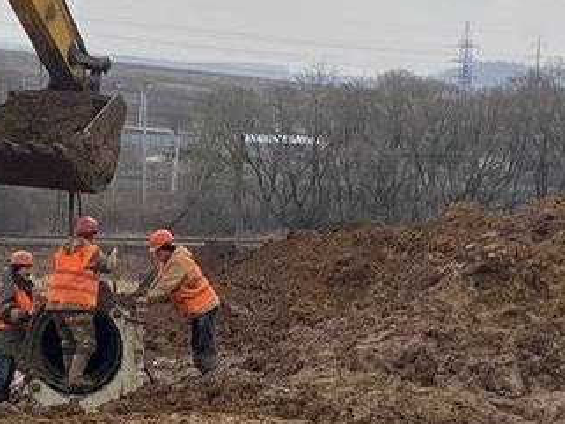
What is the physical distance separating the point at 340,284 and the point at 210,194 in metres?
26.5

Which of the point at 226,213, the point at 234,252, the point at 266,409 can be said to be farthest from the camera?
the point at 226,213

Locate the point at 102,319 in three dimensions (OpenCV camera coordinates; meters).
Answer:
(-1.45, 0.87, 14.84)

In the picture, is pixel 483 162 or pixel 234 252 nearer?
pixel 234 252

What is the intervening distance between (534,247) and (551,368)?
2.72 m

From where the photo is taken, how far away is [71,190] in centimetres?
1548

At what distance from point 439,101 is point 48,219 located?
1302 cm

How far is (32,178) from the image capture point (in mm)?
15404

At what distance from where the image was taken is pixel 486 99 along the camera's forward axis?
55.7 m

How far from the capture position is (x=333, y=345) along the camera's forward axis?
1772 cm

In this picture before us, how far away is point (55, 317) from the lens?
1480 cm

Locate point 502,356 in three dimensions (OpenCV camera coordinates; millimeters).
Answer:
(1971, 1297, 16726)

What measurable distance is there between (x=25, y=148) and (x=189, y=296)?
185 cm

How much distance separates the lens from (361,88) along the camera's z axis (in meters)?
54.4

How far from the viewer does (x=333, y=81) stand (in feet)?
182

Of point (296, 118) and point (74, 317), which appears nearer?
point (74, 317)

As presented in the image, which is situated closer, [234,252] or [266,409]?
[266,409]

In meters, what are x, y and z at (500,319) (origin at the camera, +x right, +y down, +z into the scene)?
(2.05, 1.01, 17.58)

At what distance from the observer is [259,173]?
50717mm

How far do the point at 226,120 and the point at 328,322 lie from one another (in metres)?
31.9

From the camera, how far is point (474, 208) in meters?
23.9

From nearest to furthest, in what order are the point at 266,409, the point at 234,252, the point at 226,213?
the point at 266,409 → the point at 234,252 → the point at 226,213

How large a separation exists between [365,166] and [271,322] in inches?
1157
